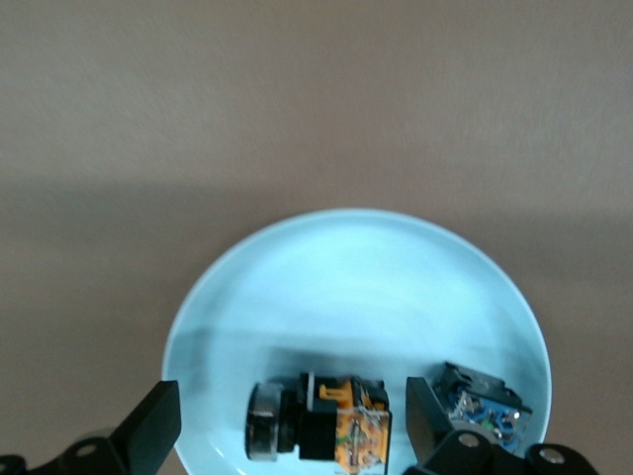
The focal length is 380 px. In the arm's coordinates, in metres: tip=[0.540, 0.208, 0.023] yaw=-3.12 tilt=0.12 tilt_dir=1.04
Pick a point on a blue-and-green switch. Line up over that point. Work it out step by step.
Blue-and-green switch: at (481, 405)
Where the gripper would land: (303, 351)
Error right in the image ≈ 0.082 m
Error up in the image ≈ -0.013 m
Image right, in the arm's axes = (cos(yaw), sin(yaw)) = (cos(-3.12), sin(-3.12)) = (-1.000, -0.022)
Image up, in the arm's axes = (-sin(yaw), cos(yaw)) = (0.022, -1.000)
Move = error right × image right + error up × image up = 0.082 × (-1.000, -0.022) + (-0.013) × (0.022, -1.000) = (-0.082, 0.011) m
Goal = tip + move = (0.540, 0.208) + (-0.082, 0.011) = (0.458, 0.219) m
Distance to move = √((-0.082)² + 0.011²) = 0.083 m
Lined up already (within 0.02 m)? 0.083 ≥ 0.02, so no
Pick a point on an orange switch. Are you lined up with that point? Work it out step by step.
Orange switch: at (321, 425)
Where the gripper would land: (303, 351)
Error right in the image ≈ 0.011 m
Error up in the image ≈ -0.021 m
Image right, in the arm's axes = (cos(yaw), sin(yaw)) = (cos(-3.12), sin(-3.12)) = (-1.000, -0.022)
Image up, in the arm's axes = (-sin(yaw), cos(yaw)) = (0.022, -1.000)
Move = error right × image right + error up × image up = 0.011 × (-1.000, -0.022) + (-0.021) × (0.022, -1.000) = (-0.011, 0.021) m
Goal = tip + move = (0.540, 0.208) + (-0.011, 0.021) = (0.529, 0.229) m
Distance to move = √((-0.011)² + 0.021²) = 0.024 m
Lined up (within 0.02 m)? 0.024 ≥ 0.02, so no
